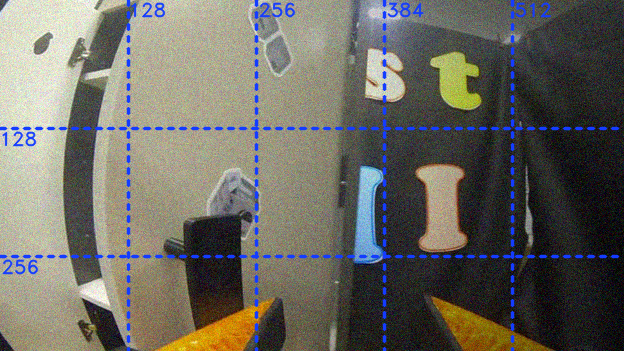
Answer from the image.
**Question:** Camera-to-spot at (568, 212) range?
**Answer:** Roughly 56.5 cm.

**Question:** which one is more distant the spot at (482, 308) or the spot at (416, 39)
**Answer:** The spot at (416, 39).

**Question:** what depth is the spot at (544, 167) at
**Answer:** 69.0 cm.

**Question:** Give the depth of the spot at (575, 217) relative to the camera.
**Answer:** The depth is 53.4 cm.

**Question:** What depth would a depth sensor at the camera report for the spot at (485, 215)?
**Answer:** About 82.5 cm.

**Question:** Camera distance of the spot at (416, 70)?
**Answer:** Approximately 92.7 cm.

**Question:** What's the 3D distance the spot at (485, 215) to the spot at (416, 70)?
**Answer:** About 62.0 cm apart.

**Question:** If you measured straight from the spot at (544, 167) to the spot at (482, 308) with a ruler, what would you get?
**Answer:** Roughly 57.4 cm in a straight line.

